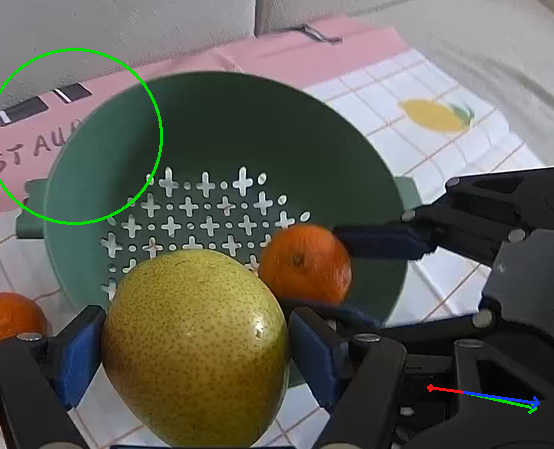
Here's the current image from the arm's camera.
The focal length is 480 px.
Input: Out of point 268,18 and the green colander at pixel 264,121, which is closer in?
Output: the green colander at pixel 264,121
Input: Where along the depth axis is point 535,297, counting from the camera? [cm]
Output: approx. 14 cm
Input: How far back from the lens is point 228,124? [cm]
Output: approx. 29 cm
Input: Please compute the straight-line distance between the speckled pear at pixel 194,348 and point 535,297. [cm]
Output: approx. 11 cm
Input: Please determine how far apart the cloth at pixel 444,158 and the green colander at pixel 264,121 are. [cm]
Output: approx. 20 cm
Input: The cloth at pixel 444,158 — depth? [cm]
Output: approx. 42 cm
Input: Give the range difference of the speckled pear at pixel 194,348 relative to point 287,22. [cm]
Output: approx. -42 cm
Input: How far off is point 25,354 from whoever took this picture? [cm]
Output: approx. 9 cm
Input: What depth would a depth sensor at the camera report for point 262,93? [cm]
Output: approx. 29 cm
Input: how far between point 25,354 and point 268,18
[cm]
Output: approx. 50 cm
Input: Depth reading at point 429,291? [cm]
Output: approx. 34 cm
